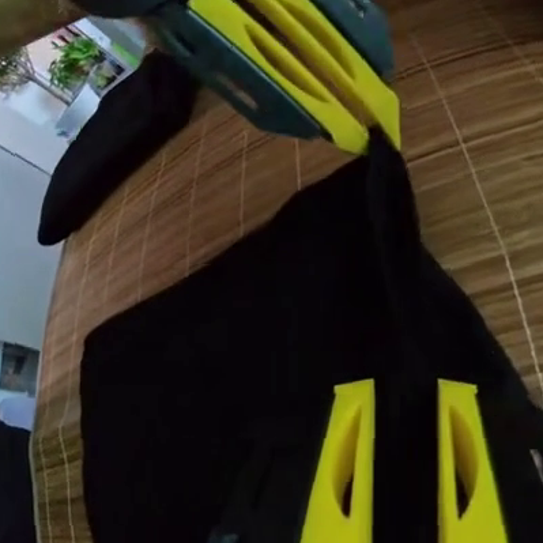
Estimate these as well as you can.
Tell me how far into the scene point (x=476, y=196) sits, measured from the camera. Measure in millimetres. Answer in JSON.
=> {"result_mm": 175}
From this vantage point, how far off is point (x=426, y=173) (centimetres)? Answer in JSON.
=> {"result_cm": 20.1}
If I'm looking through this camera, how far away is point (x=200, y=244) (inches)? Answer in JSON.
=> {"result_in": 11.8}
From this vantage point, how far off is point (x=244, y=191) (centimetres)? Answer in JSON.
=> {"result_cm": 29.7}
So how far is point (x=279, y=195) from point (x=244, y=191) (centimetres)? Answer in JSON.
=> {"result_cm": 4.0}
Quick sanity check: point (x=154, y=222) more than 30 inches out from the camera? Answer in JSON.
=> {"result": false}
